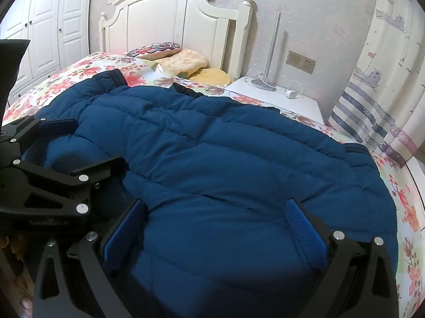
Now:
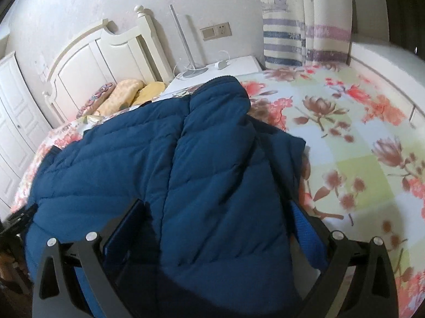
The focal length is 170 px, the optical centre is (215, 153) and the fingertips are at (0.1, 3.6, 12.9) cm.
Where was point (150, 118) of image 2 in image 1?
[322, 148]
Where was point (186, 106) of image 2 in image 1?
[347, 157]
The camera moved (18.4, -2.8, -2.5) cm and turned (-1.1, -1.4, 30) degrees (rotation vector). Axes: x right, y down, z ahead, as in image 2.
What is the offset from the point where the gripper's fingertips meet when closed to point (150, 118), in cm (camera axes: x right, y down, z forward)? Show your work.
Match in image 1: (322, 148)
Lens distortion: too large to triangulate
Depth ≈ 17.6 cm
Right of the camera ≈ -7.2 cm
Down from the camera ≈ -4.0 cm
Offset = (right, down, depth) − fingertips = (-7.2, -4.0, 17.6) − (0.1, 3.6, 12.9) = (-7.3, -7.6, 4.7) cm
Between the fingers? no
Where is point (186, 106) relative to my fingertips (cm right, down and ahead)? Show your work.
Match in image 1: (347, 157)
Lens distortion: too large to triangulate
Depth ≈ 17.9 cm
Right of the camera ≈ -3.2 cm
Down from the camera ≈ -5.2 cm
Offset = (right, down, depth) − fingertips = (-3.2, -5.2, 17.9) − (0.1, 3.6, 12.9) = (-3.3, -8.8, 5.0) cm
Between the fingers? no
